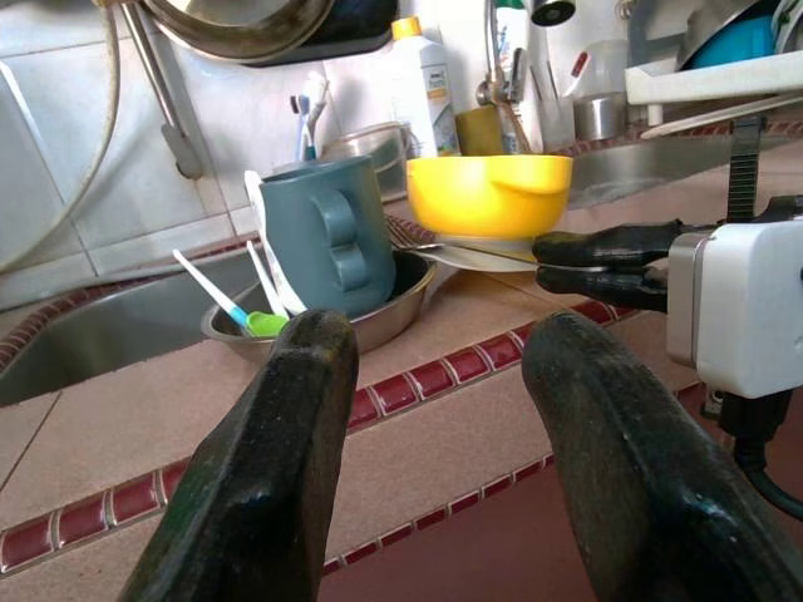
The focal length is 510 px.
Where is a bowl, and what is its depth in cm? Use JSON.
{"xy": [506, 197], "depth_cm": 28.0}
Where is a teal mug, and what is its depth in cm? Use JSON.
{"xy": [328, 235], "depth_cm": 25.9}
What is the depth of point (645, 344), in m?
0.282
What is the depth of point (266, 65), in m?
0.688
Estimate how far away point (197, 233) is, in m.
0.711
